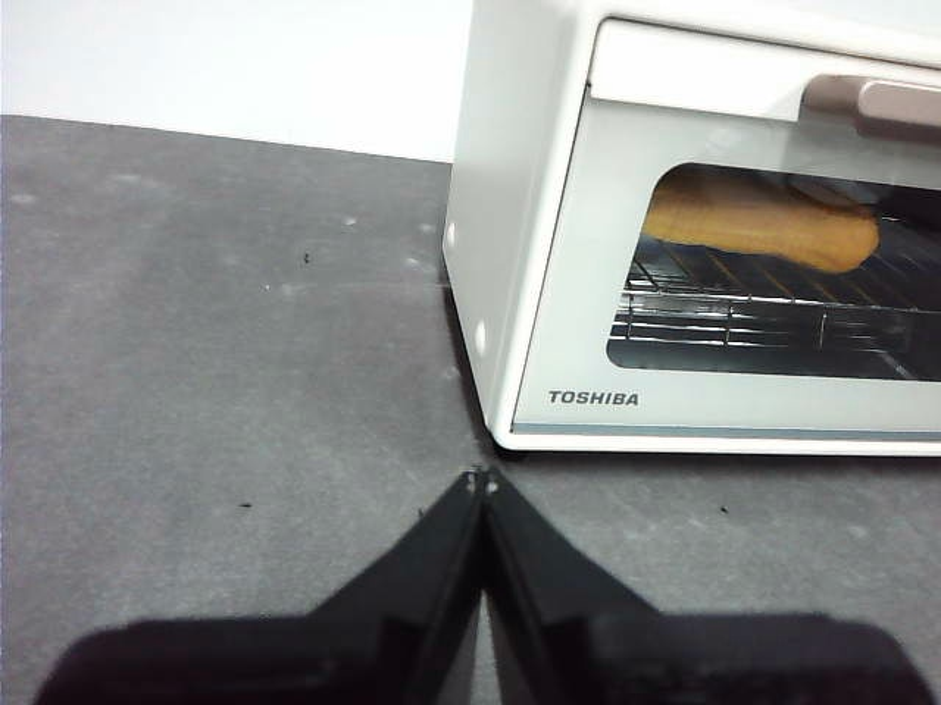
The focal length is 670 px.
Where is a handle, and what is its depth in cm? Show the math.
Position in the image: (887, 109)
Edges: (869, 135), (876, 78)
Size in pixels = √((876 − 869)² + (135 − 78)²) = 57 px
Real size ≈ 1.8 cm
Distance from the camera = focal length × real size ÷ size in pixels = 670 × 1.8 ÷ 57 = 21.2 cm
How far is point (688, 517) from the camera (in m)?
0.311
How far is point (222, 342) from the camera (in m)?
0.379
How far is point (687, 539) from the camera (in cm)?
30.0
